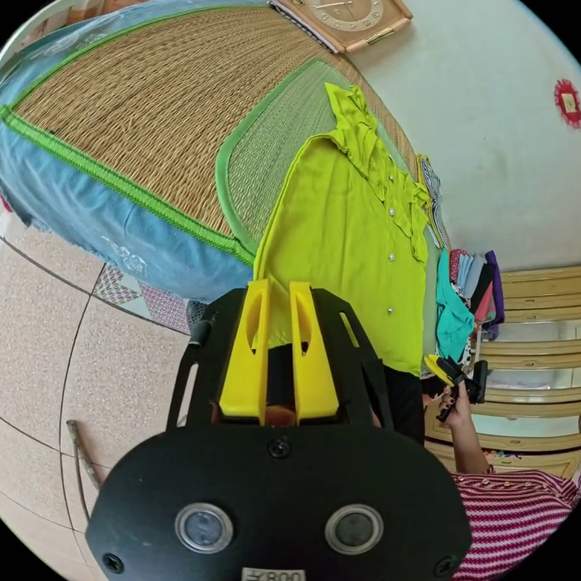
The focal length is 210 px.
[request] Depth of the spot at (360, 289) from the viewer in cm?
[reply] 38.2
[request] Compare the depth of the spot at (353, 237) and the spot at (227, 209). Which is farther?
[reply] spot at (353, 237)
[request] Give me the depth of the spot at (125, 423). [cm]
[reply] 54.0
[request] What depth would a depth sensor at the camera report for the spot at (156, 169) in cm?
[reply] 15.7
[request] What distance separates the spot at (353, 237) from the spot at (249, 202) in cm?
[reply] 22.6
